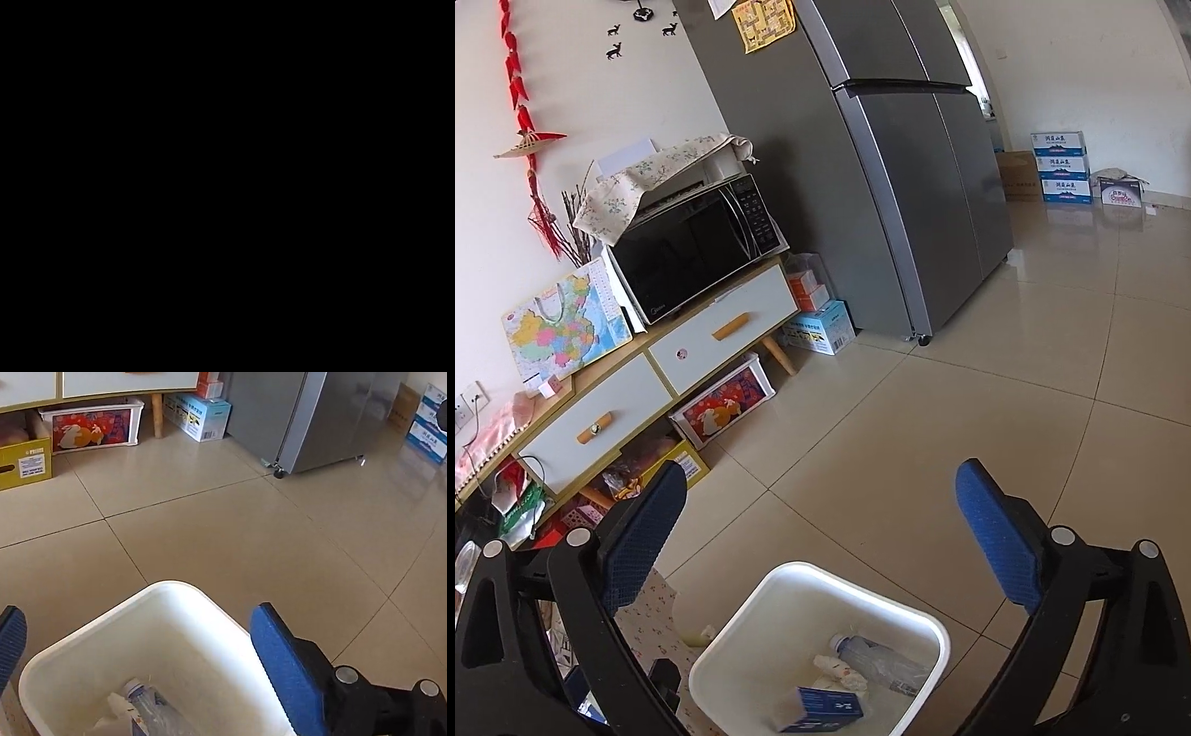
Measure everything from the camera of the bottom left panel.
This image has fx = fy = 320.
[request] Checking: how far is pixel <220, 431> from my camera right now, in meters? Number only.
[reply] 1.221
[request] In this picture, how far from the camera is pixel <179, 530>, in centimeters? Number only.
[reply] 82.6
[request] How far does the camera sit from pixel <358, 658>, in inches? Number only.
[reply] 28.0
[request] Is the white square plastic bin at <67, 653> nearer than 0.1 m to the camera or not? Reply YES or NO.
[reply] NO.
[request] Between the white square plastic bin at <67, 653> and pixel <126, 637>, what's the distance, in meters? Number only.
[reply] 0.088
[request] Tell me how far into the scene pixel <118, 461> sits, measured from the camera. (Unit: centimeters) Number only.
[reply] 95.7
